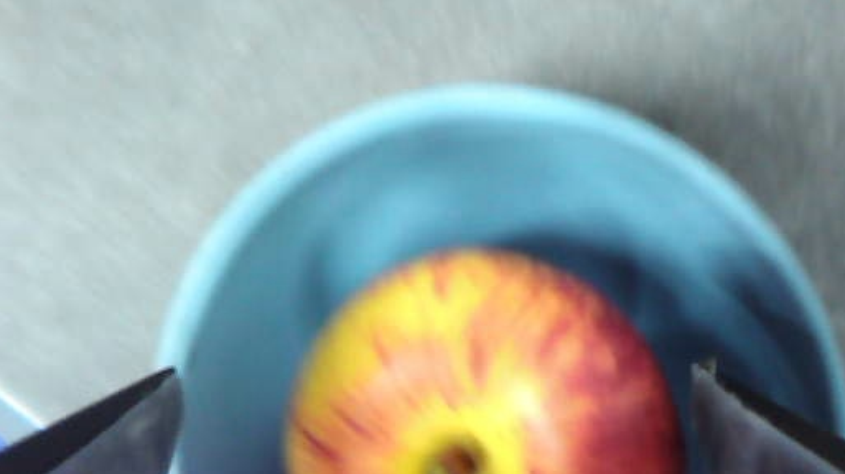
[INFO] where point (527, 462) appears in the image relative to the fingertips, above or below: below
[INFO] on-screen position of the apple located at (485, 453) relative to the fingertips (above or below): below
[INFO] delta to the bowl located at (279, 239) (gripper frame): 3.3 centimeters to the left, 2.1 centimeters up, 2.1 centimeters forward
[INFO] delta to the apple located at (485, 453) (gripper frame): 0.6 centimeters to the right, 0.2 centimeters down, 1.6 centimeters back
